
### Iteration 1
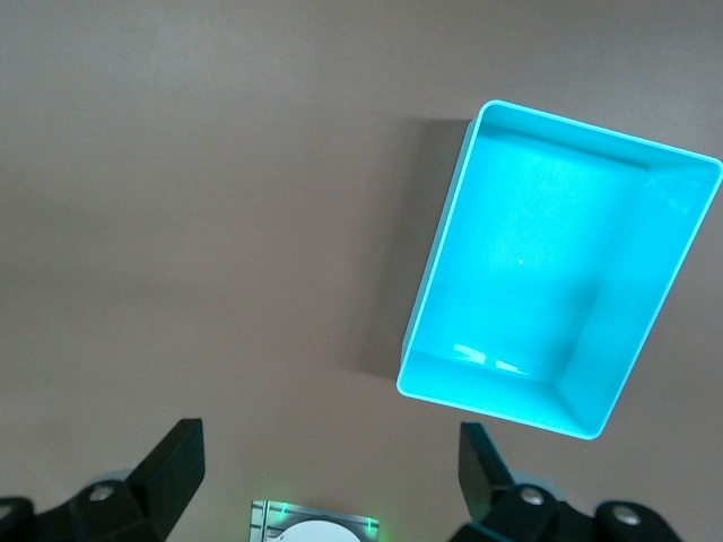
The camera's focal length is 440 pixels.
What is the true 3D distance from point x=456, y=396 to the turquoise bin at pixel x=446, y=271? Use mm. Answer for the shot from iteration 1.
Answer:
I get 154 millimetres.
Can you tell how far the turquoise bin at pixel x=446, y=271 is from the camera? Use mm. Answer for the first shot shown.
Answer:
I'd estimate 548 millimetres.

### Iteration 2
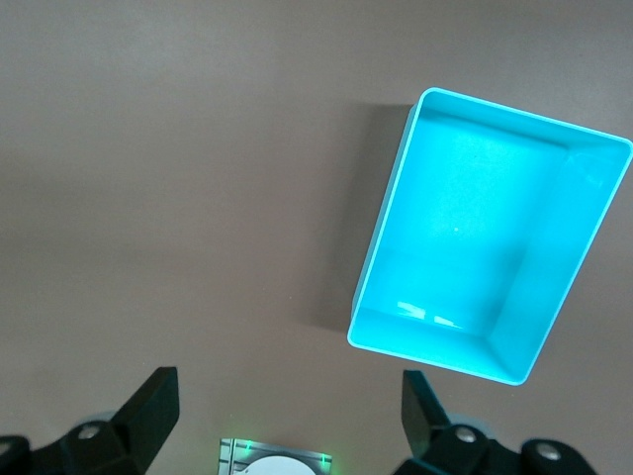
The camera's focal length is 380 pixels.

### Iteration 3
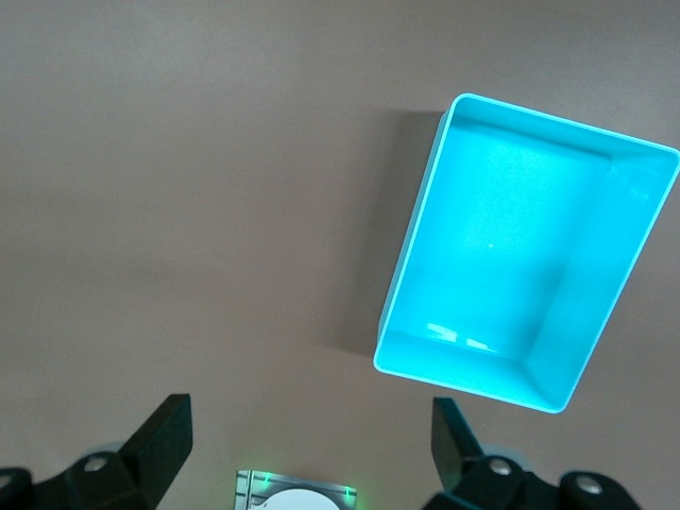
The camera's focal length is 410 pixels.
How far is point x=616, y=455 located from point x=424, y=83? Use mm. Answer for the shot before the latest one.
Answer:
They're about 678 millimetres apart.
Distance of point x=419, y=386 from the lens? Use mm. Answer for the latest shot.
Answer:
Close to 603 millimetres.
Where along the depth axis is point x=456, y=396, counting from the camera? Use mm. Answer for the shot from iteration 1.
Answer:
It's about 479 millimetres away.
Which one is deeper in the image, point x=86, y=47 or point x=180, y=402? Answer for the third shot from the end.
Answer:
Farther: point x=180, y=402
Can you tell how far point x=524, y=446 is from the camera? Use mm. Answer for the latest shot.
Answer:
Estimated at 622 millimetres.
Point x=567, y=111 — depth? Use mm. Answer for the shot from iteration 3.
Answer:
490 millimetres.
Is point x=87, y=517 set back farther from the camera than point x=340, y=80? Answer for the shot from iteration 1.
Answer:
No
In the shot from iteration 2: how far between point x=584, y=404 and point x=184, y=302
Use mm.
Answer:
Estimated: 655 millimetres.
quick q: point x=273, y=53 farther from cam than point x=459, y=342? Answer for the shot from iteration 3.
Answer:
No
